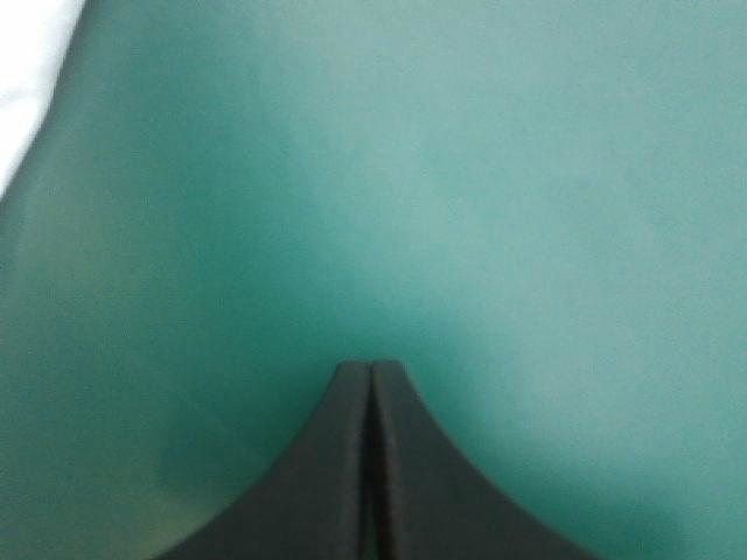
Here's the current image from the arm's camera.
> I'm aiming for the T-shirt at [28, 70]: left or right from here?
Left
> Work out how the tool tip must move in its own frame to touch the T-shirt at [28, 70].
Left by 85 millimetres, then up by 63 millimetres, then forward by 50 millimetres
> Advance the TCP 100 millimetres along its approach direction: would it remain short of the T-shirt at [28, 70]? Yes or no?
No
